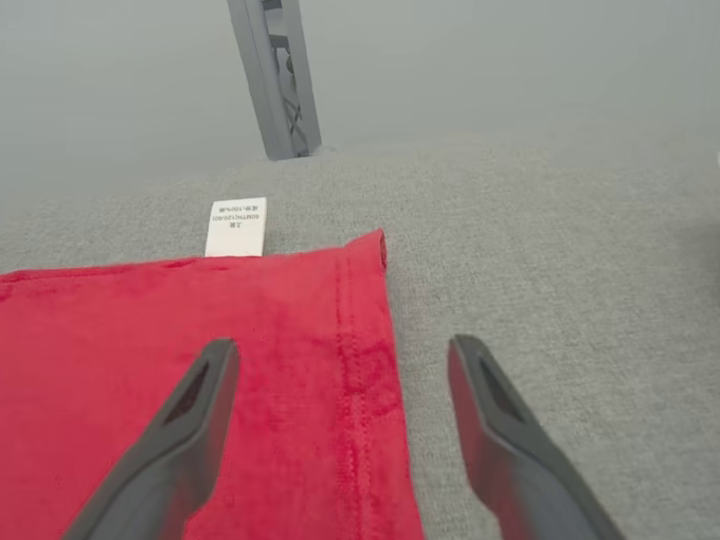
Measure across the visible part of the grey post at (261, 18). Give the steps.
True span ≈ 7.5 cm
Opposite edges: (232, 23), (300, 12)
Span in the image = √((300 − 232)² + (23 − 12)²) = 69 px
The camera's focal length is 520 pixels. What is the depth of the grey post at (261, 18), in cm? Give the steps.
Depth = focal length × true span / span in the image = 520 × 7.5 / 69 = 56.5 cm
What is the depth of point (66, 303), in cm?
22.6
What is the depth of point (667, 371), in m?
0.168
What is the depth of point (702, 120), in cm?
31.3
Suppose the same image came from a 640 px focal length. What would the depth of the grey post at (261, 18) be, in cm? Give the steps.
Depth = focal length × true span / span in the image = 640 × 7.5 / 69 = 69.6 cm
